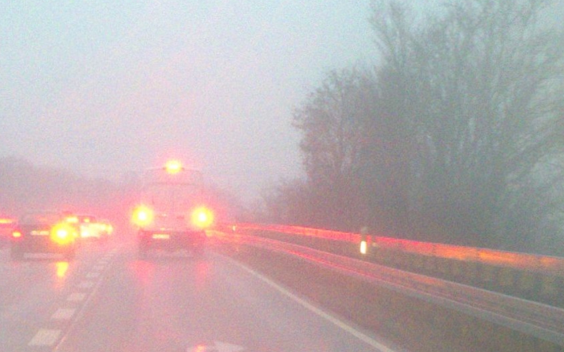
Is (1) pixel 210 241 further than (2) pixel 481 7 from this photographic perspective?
Yes

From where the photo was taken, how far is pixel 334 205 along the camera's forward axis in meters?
37.8

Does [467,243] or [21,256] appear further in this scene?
[21,256]

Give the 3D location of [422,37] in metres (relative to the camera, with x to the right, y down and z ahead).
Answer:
(1.19, -1.16, 19.47)

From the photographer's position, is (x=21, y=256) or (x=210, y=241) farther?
(x=210, y=241)

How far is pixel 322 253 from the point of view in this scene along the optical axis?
37840 mm

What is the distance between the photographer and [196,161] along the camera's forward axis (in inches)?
2668

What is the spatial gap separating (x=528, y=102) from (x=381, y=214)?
18427 millimetres

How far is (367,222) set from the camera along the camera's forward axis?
3772 cm

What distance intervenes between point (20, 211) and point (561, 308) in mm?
44424

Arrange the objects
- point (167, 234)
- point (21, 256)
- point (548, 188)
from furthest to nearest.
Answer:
point (167, 234) → point (21, 256) → point (548, 188)

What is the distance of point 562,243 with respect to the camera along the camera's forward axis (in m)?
19.3

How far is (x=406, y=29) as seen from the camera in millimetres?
19480

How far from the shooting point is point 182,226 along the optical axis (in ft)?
221

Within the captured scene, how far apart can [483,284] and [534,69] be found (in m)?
1.85

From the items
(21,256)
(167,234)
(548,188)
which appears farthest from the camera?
(167,234)

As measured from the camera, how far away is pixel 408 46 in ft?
64.1

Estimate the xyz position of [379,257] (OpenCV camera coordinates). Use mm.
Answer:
(1600, 1337, 37786)

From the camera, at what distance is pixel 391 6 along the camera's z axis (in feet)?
64.2

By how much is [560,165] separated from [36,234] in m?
44.5

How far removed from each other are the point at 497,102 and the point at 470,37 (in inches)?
23.2

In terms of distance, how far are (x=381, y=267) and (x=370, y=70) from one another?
1864cm

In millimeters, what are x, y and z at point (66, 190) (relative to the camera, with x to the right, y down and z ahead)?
(-5906, 374, 62746)
